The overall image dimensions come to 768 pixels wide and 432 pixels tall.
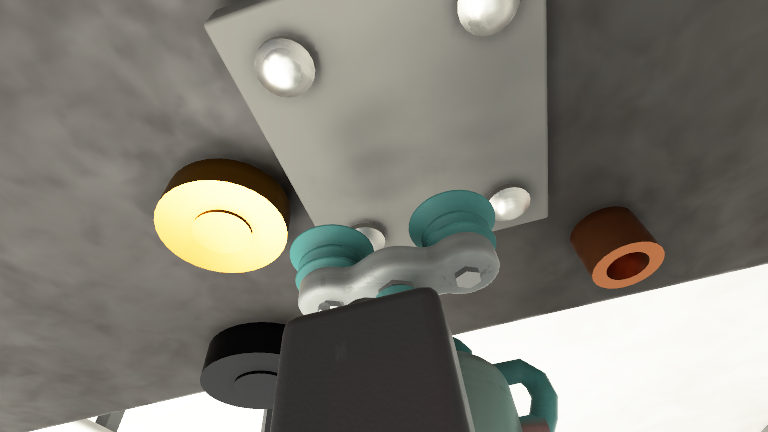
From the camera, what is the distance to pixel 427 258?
0.430 feet

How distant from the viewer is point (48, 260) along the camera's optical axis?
23.0cm

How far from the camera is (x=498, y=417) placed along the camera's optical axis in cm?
8.5

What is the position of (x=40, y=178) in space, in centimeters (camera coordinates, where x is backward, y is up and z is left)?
(-19.5, 1.8, 16.7)

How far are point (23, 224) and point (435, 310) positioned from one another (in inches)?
9.66

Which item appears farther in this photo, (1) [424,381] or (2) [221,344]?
(2) [221,344]

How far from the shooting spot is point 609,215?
0.766ft

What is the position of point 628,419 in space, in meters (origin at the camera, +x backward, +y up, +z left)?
(-2.538, -1.292, -1.553)

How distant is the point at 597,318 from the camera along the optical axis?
5.669 ft

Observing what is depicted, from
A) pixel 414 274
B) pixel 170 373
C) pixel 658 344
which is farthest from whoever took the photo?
pixel 658 344

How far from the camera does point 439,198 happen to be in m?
0.141

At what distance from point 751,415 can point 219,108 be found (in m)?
3.809

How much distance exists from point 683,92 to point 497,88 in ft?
0.334

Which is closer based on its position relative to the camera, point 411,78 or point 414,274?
point 414,274

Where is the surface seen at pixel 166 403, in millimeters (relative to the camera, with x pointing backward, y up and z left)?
(-1916, -899, 1043)

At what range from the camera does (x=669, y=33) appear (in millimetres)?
173

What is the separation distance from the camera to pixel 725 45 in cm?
17.9

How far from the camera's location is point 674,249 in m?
0.269

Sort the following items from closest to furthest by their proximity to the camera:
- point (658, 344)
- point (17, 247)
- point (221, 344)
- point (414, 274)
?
point (414, 274), point (17, 247), point (221, 344), point (658, 344)

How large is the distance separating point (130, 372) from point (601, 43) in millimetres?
382

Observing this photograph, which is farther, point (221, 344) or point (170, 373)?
point (170, 373)

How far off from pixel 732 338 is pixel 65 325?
2593 millimetres

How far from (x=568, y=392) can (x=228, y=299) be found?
2415 millimetres
